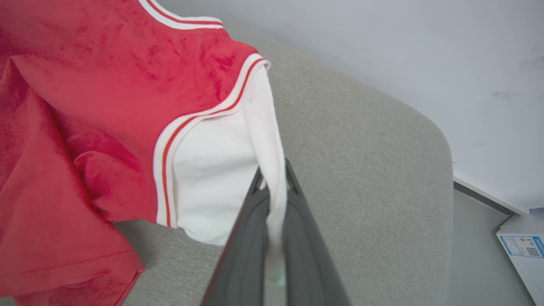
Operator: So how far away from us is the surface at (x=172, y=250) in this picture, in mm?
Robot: It's roughly 215 mm from the lens.
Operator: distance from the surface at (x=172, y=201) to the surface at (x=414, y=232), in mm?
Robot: Straight line: 306 mm.
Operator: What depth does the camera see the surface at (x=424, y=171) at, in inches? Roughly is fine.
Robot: About 13 in from the camera.
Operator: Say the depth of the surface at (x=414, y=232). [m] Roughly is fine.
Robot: 0.28 m from the camera.
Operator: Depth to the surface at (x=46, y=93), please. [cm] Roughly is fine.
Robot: 20 cm, roughly.
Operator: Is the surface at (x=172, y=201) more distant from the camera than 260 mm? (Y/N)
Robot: N
